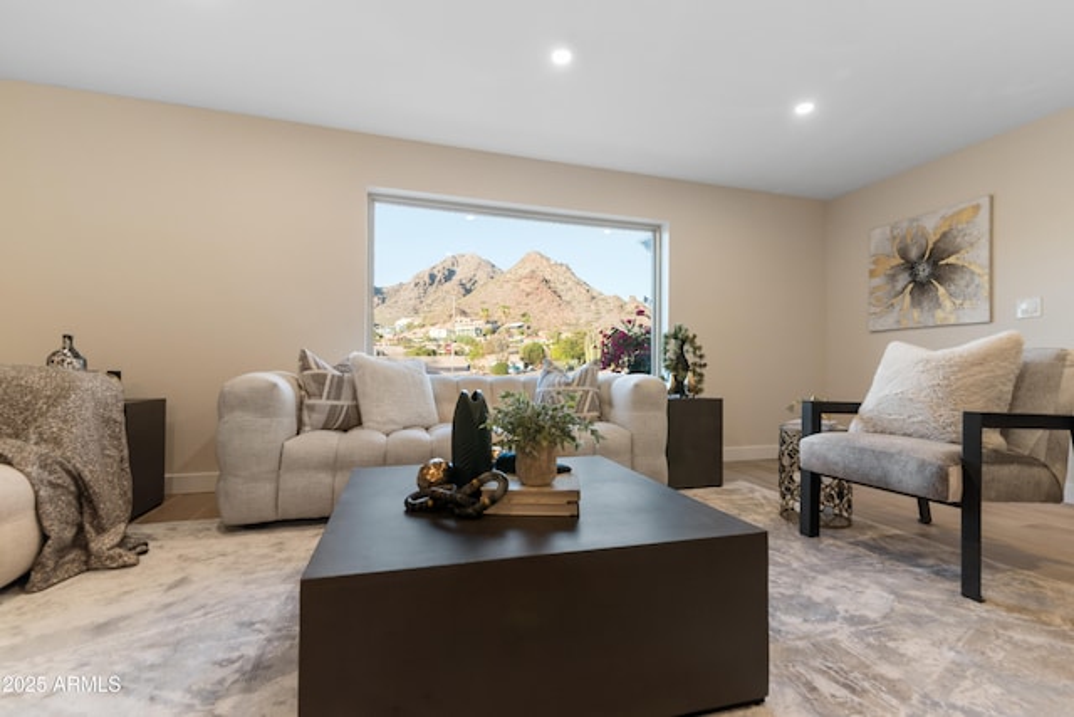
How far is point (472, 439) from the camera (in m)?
1.33
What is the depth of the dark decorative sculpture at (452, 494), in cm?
125.0
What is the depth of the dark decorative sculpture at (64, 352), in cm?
240.6
